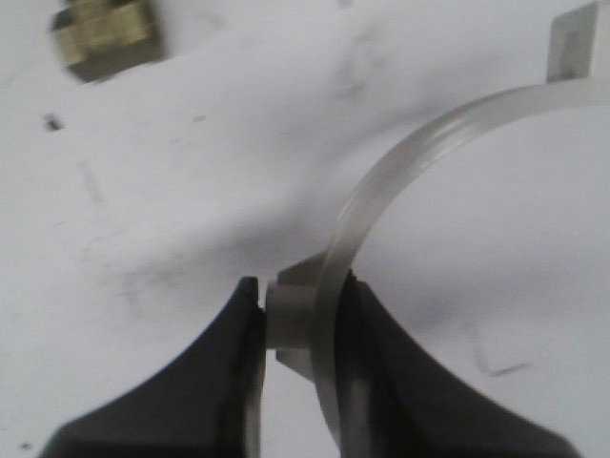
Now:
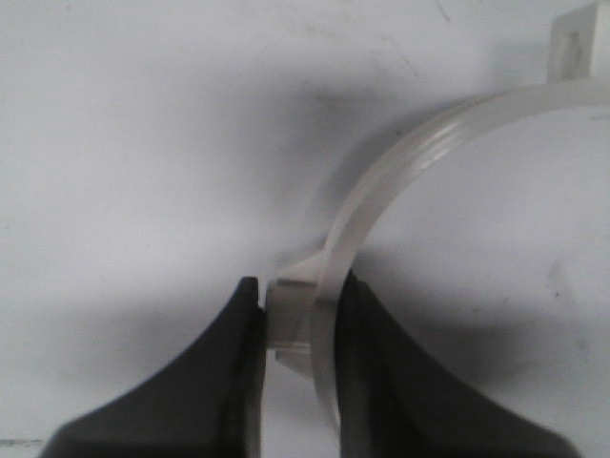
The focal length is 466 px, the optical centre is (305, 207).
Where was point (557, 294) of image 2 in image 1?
out of view
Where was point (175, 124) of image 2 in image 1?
[562, 117]
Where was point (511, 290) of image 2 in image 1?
out of view
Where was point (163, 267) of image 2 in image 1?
[582, 219]
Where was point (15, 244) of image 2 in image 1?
[479, 236]
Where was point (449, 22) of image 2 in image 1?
out of view
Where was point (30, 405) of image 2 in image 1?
[519, 344]
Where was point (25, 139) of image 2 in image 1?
[466, 164]
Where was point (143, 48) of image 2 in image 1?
[526, 74]
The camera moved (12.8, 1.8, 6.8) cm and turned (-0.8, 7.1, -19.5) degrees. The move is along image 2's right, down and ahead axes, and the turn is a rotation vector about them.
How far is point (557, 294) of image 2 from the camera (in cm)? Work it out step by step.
Same point in image 1: out of view, so can't triangulate
Depth ≈ 15.3 cm
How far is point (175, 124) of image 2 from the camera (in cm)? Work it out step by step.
Same point in image 1: (562, 117)
Lens distortion: small
Without the rotation = (562, 117) rotated by (0.8, -7.1, 19.5) degrees = (507, 192)
Shift in x = 507 - 175 = 332 px
Pixels from centre = 507 - 305 = 202 px
Depth = (focal length × move right - pixels from centre × move ahead) / shift = (466 × 12.8 - 202 × 6.8) / 332 = (5964.8 - 1373.6) / 332 = 4591.2 / 332 = 13.8 cm
